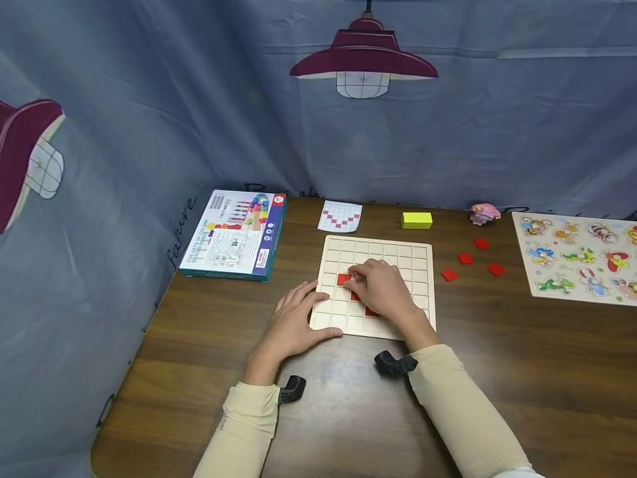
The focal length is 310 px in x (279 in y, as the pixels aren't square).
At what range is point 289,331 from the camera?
507mm

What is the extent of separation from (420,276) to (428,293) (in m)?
0.04

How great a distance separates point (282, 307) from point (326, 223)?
0.23m

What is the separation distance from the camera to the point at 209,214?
2.248ft

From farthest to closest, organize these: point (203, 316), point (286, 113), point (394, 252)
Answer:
point (394, 252) → point (203, 316) → point (286, 113)

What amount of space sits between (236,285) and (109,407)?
27.9cm

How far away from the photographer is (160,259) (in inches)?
24.00

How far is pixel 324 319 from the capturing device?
571mm

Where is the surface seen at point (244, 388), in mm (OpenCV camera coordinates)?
(-108, 241, 459)

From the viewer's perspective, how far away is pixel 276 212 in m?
0.68

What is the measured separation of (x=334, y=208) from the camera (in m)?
0.72

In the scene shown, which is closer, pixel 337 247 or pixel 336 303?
pixel 336 303

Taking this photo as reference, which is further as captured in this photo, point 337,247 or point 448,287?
point 337,247

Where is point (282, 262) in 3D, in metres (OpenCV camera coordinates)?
(-0.074, 0.054, 0.652)

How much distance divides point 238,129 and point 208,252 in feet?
0.87

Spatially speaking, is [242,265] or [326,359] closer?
[326,359]

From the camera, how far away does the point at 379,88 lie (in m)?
0.46

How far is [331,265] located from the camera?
630mm

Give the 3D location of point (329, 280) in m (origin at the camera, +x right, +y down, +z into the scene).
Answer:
(0.022, 0.091, 0.608)

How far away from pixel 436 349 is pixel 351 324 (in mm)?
164

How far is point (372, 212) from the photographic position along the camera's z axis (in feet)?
2.34

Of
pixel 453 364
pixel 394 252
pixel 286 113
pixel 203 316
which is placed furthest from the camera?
pixel 394 252

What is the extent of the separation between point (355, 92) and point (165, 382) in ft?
1.93
